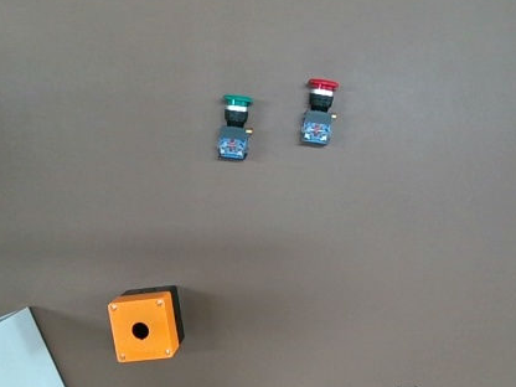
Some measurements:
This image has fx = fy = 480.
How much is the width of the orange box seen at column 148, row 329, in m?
Maybe 0.086 meters.

